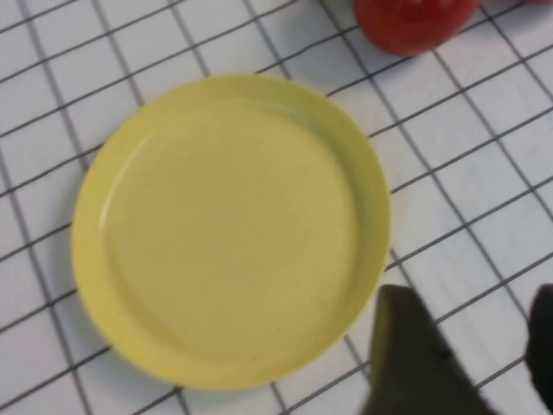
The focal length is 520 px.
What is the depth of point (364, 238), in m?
0.317
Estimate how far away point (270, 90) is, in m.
0.342
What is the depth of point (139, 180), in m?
0.338
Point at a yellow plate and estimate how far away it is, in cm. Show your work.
Pixel: (231, 225)
Edge pixels: (89, 314), (372, 149)
Size in the image = sqrt((372 - 89)**2 + (314 - 149)**2) = 328 px
Physical size ~ 19.4 cm
Depth = focal length * physical size / size in the image = 520 * 19.4 / 328 = 30.8 cm
